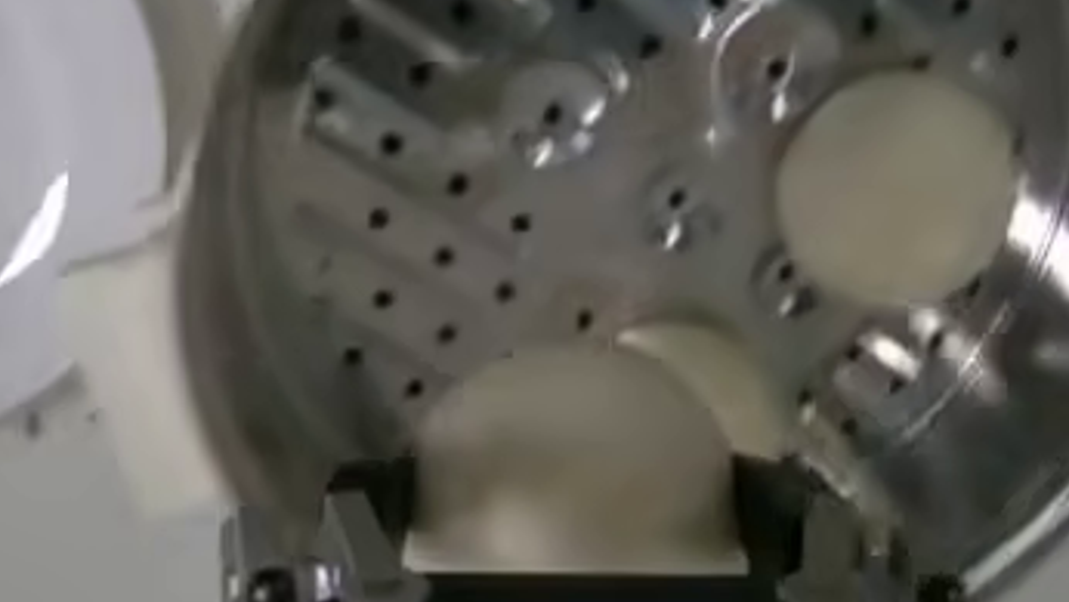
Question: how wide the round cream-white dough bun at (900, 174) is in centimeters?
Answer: Something like 7 centimeters.

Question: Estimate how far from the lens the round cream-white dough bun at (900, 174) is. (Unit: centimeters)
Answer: Somewhere near 32 centimeters.

